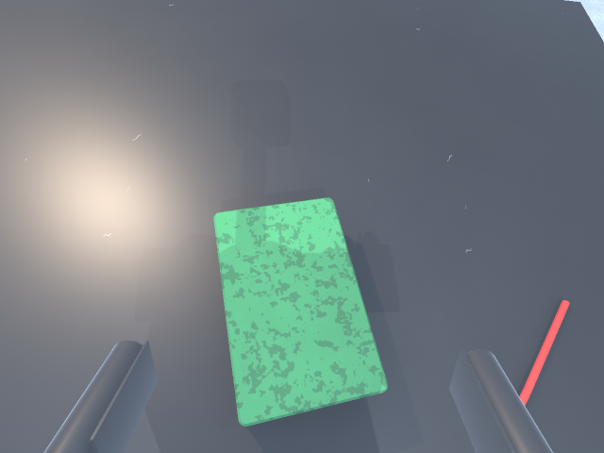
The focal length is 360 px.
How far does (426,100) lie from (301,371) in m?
0.237

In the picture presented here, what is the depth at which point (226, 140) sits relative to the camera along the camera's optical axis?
255 mm

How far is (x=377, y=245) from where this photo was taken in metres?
0.229

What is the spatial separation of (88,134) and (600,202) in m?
0.369

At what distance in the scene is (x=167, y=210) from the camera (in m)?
0.225

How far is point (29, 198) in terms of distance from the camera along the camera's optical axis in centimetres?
22.0

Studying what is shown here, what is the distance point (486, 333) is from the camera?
0.210 metres

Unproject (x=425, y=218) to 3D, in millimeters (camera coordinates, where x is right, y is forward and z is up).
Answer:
(83, 242, 5)

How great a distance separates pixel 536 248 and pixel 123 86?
0.316 m

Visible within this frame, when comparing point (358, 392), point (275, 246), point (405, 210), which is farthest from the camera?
point (405, 210)

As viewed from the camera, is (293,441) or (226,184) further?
(226,184)

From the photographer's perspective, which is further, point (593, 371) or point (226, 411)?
point (593, 371)

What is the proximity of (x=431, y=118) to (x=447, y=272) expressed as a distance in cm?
13.0

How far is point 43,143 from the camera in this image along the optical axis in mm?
239

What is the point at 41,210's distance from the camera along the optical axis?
0.217 m

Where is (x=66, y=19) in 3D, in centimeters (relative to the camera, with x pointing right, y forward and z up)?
(-19.4, 29.6, 17.1)

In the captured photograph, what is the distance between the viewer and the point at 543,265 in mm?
234

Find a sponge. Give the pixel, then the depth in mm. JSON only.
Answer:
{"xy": [293, 311], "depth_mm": 176}
